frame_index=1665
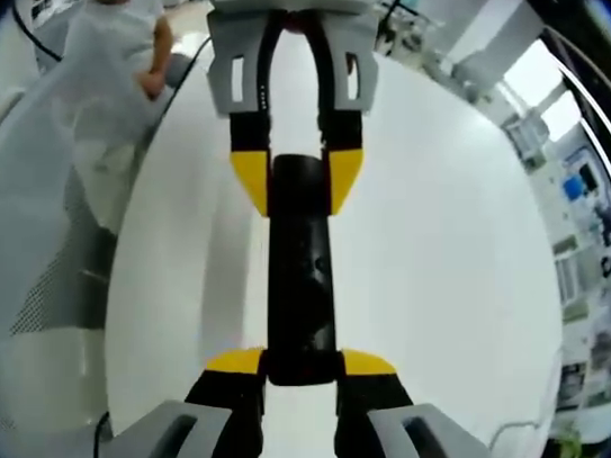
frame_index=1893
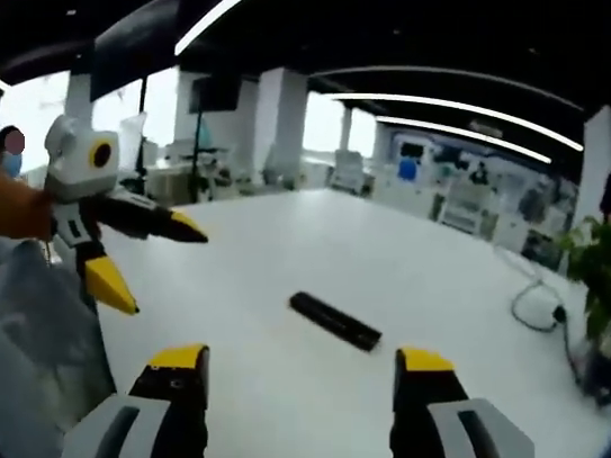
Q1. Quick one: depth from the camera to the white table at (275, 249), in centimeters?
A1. Around 56.5cm.

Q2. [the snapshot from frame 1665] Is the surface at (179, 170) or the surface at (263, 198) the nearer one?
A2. The surface at (263, 198).

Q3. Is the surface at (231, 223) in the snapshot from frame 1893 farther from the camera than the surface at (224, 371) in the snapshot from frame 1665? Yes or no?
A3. Yes.

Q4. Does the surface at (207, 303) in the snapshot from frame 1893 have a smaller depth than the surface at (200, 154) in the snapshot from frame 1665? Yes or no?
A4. No.

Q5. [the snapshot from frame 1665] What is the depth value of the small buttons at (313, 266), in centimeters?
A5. Around 13.6cm.

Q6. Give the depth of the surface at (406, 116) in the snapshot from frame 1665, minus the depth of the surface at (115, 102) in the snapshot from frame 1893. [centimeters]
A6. -185.9cm.

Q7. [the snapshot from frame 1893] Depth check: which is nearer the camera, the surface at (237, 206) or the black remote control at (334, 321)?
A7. The black remote control at (334, 321).

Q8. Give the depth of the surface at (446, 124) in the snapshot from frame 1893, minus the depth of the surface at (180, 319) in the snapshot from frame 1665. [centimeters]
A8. 398.8cm.

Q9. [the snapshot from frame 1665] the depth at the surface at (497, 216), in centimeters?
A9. Around 43.9cm.

